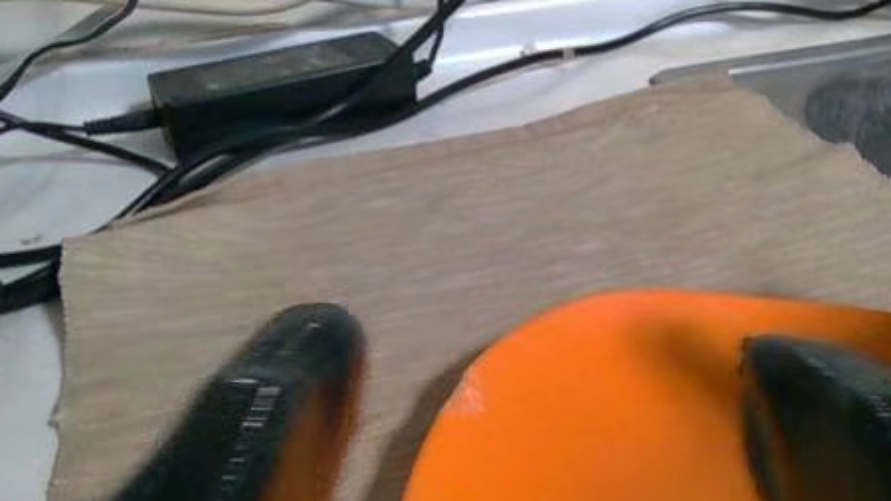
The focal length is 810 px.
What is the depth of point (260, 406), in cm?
7.5
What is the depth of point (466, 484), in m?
0.204
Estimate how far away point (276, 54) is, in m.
0.446
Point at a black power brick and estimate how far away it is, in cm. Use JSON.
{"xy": [262, 94], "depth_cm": 41.4}
